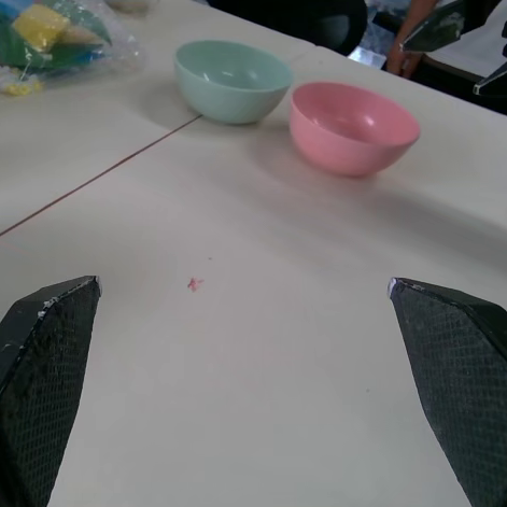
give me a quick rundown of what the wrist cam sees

The camera looks over a white tabletop with a pale green bowl and a pink bowl near the far side. A clear plastic bag with colorful items sits at the upper left, and a thin red line runs across the table. Two dark gripper fingers show at the left and right edges.

In this image, is the pink bowl at pixel [353, 125] narrower than 20 centimetres? Yes or no?

Yes.

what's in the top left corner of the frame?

It's a clear plastic bag with yellow, green and blue items in it.

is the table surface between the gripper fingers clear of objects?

Yes, there's only bare tabletop between the fingers.

